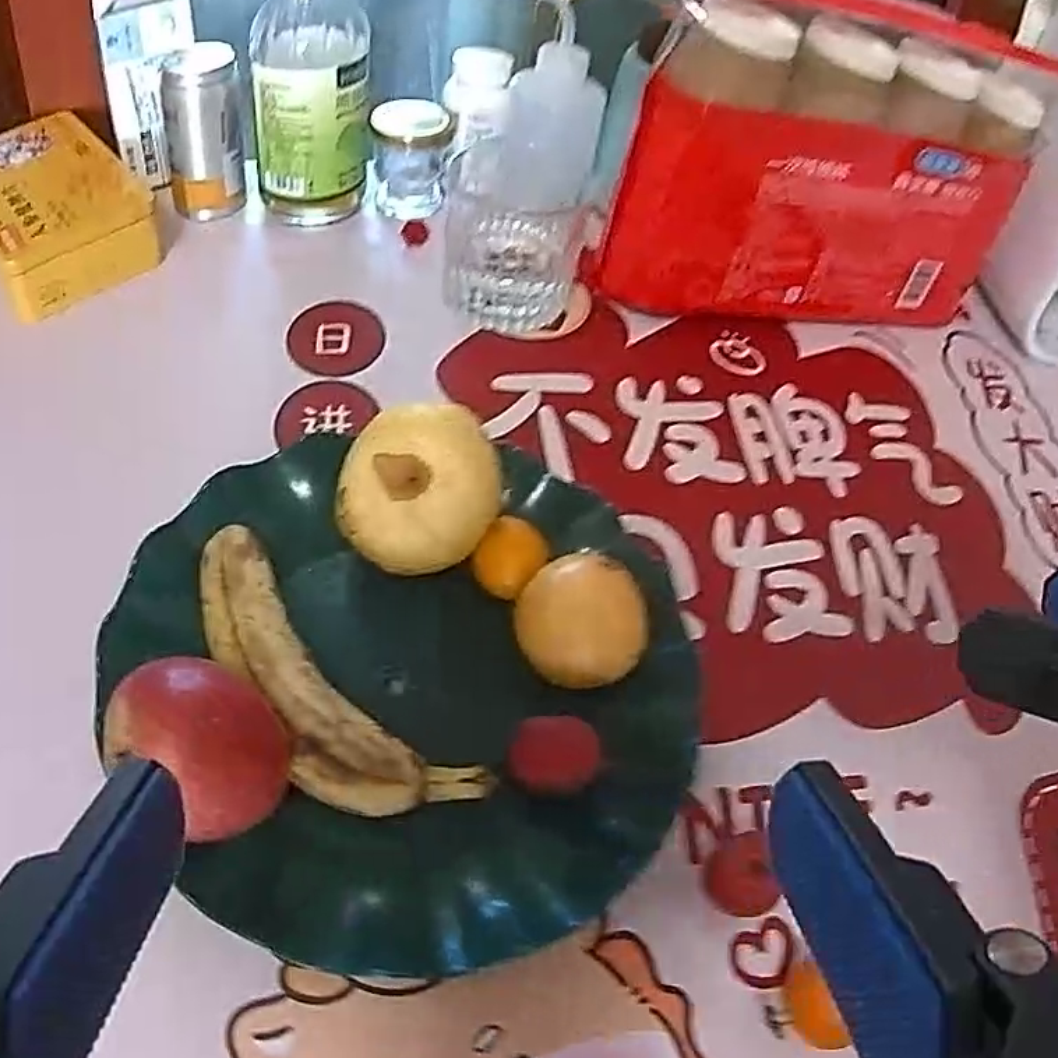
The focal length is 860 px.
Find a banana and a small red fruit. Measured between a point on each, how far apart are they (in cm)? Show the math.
Banana: pixel (304, 683), depth ≈ 30.9 cm
Small red fruit: pixel (556, 753), depth ≈ 30.9 cm
Gap in the image plane ≈ 9.6 cm
Depth gap = 30.9 − 30.9 = 0.0 cm
Distance = √(gap in the image plane² + depth gap²) = √(9.6² + 0.0²) = 9.6 cm
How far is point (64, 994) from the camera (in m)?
0.075
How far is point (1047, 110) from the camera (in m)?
0.437
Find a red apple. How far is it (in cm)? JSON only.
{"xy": [200, 746], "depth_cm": 25.9}
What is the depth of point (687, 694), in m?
0.337
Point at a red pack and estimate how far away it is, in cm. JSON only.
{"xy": [821, 215], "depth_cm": 44.2}
